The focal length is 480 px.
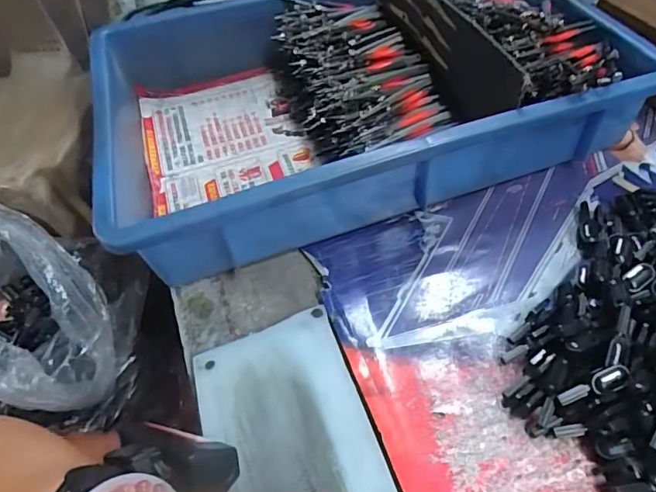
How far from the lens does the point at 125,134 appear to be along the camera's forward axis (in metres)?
0.505

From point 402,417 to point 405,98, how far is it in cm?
25.7

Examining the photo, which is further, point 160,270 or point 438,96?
point 438,96

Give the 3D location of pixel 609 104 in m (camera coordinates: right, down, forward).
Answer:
(0.211, -0.106, 0.347)

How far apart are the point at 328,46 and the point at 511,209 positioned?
0.720 feet

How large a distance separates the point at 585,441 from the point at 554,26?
31.5 cm

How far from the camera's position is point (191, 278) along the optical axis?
0.364 metres

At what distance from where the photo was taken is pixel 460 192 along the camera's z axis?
391 millimetres

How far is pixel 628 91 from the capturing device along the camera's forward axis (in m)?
0.342

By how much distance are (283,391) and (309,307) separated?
0.209 feet

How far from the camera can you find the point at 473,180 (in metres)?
0.382

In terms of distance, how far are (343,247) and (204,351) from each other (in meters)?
0.127

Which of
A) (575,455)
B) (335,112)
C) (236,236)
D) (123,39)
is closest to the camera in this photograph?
(575,455)

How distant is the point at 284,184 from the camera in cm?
31.4

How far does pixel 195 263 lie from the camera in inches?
13.67

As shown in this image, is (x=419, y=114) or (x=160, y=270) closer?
(x=160, y=270)

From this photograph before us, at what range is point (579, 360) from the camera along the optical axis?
27.7cm

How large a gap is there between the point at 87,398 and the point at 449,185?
1.105 ft

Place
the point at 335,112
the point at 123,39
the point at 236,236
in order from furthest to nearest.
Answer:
the point at 123,39, the point at 335,112, the point at 236,236

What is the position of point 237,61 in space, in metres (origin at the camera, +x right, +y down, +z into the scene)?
(-0.094, -0.195, 0.522)

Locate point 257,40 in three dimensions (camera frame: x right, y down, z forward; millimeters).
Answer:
(-71, -208, 498)

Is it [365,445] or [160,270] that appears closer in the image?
[365,445]

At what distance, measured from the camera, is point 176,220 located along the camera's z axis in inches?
11.92
